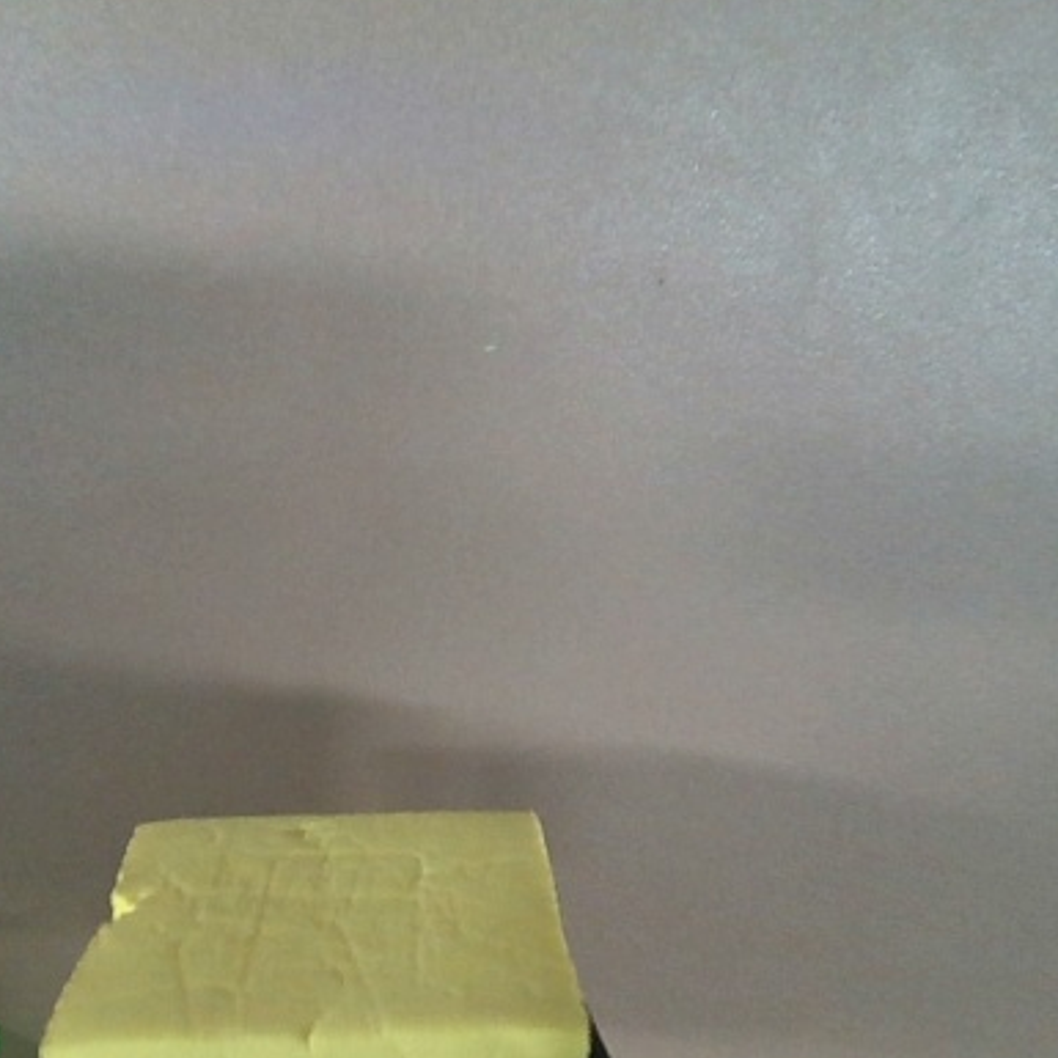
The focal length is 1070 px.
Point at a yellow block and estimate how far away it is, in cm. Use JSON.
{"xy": [311, 1051], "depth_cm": 11.2}
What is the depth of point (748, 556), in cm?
21.1
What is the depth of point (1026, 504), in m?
0.205
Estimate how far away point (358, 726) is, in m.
0.227
